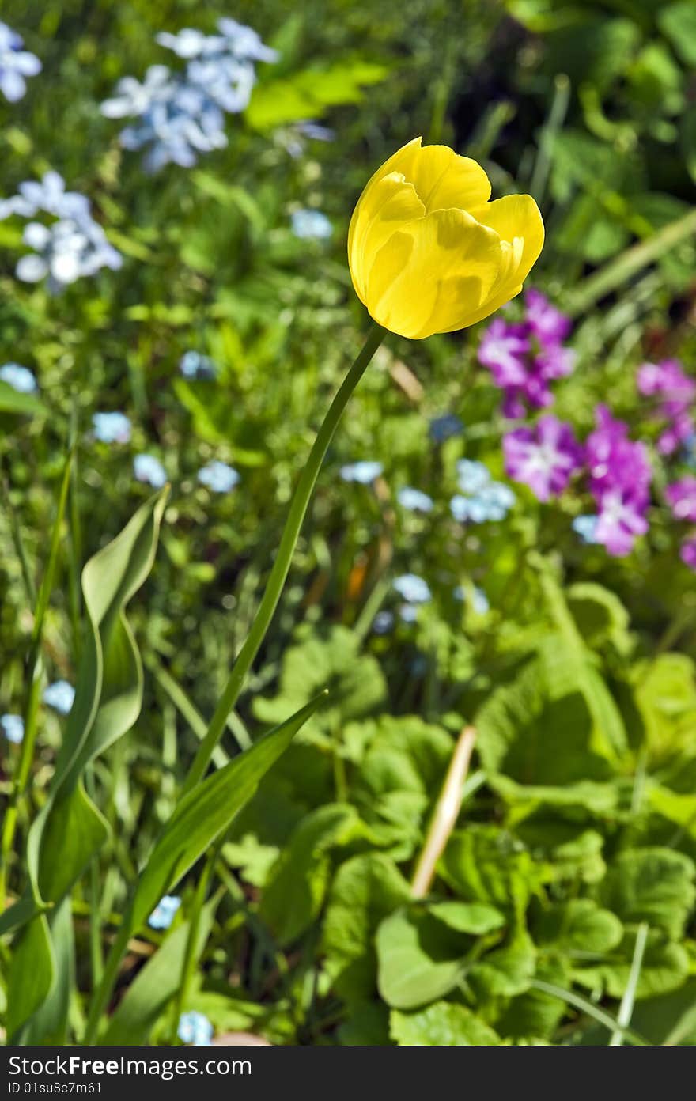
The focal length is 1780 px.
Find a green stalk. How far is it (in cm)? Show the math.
Pixel: (280, 558)
Edge pixels: (184, 792), (372, 327)
Size in pixels = sqrt((372 - 184)^2 + (792 - 327)^2) = 502 px
Physical size: about 14.6 cm
Distance from the camera = focal length * physical size / size in pixels = 1780 * 14.6 / 502 = 51.8 cm
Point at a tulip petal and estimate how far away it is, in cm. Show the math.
Pixel: (433, 274)
Edge pixels: (375, 318), (491, 230)
Size in pixels = sqrt((491 - 375)^2 + (318 - 230)^2) = 146 px
Physical size: about 4.0 cm
Distance from the camera = focal length * physical size / size in pixels = 1780 * 4.0 / 146 = 48.8 cm
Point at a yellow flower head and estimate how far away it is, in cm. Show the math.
Pixel: (438, 244)
Edge pixels: (348, 261), (542, 221)
Size in pixels = sqrt((542 - 348)^2 + (261 - 221)^2) = 198 px
Physical size: about 5.4 cm
Distance from the camera = focal length * physical size / size in pixels = 1780 * 5.4 / 198 = 48.5 cm
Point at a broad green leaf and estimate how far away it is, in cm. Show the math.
Pixel: (208, 814)
Edge pixels: (129, 924), (323, 693)
Size in pixels = sqrt((323 - 129)^2 + (924 - 693)^2) = 302 px
Physical size: about 9.3 cm
Distance from the camera = focal length * physical size / size in pixels = 1780 * 9.3 / 302 = 54.8 cm
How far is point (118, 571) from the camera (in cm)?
61.1
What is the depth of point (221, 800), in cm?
54.5
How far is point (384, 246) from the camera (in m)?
0.49
